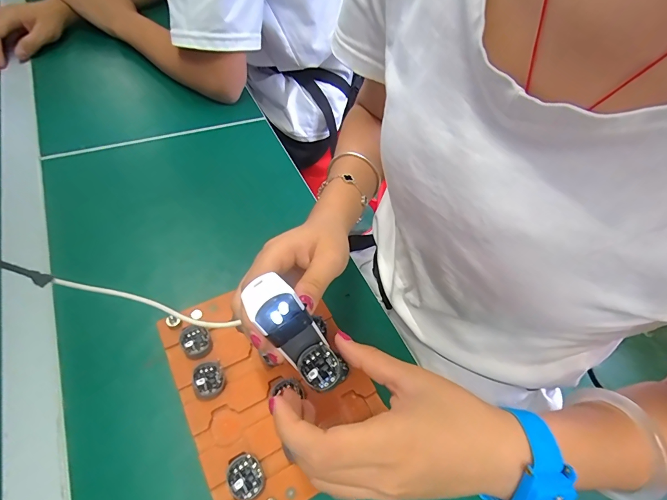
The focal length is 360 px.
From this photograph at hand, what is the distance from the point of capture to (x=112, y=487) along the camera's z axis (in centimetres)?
26.9

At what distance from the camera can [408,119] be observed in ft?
0.784

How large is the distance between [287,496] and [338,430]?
137 millimetres

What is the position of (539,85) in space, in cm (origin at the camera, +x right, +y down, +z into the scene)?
(10.1, -8.1, 17.7)

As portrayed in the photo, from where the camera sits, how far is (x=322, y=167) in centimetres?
84.5

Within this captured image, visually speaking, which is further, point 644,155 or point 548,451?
point 548,451

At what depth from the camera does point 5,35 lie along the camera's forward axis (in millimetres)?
544

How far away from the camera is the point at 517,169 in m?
0.189

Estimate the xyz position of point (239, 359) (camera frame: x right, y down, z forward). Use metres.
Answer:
(-0.085, 0.099, 0.323)

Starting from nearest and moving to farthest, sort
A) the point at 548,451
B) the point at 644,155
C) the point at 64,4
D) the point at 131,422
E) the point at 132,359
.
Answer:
the point at 644,155
the point at 548,451
the point at 131,422
the point at 132,359
the point at 64,4

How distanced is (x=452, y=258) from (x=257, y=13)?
18.56 inches

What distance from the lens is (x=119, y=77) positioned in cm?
59.3

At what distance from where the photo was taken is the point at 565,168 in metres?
0.172

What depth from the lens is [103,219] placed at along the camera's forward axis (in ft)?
1.380

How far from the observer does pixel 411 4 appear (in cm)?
22.7

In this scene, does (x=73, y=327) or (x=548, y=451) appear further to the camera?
(x=73, y=327)

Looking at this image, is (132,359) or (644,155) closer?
(644,155)

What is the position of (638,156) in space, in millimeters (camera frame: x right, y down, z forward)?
(129, -40, 152)

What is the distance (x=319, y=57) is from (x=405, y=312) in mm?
535

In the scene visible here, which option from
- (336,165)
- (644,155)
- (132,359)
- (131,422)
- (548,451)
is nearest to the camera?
(644,155)

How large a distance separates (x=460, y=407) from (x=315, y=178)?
698 mm

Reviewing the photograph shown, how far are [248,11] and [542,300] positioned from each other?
51.9 centimetres

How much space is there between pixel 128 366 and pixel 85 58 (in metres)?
0.555
